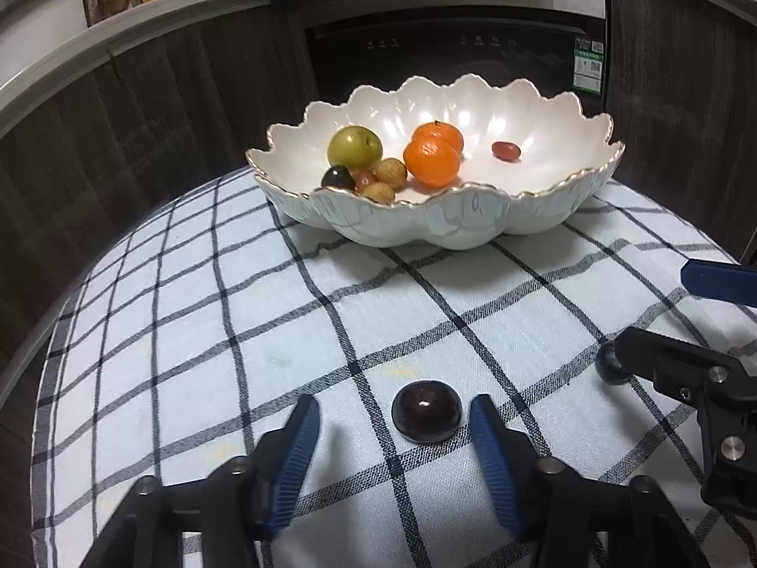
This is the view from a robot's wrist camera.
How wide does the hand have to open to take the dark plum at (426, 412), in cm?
approximately 2.8 centimeters

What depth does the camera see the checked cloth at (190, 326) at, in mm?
approximately 199 millimeters

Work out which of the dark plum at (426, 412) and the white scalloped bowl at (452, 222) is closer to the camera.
the dark plum

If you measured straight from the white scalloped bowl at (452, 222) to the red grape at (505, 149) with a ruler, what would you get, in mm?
approximately 174 millimeters

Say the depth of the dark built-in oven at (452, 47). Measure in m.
approximately 0.419 meters

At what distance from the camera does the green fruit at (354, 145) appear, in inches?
approximately 10.0 inches

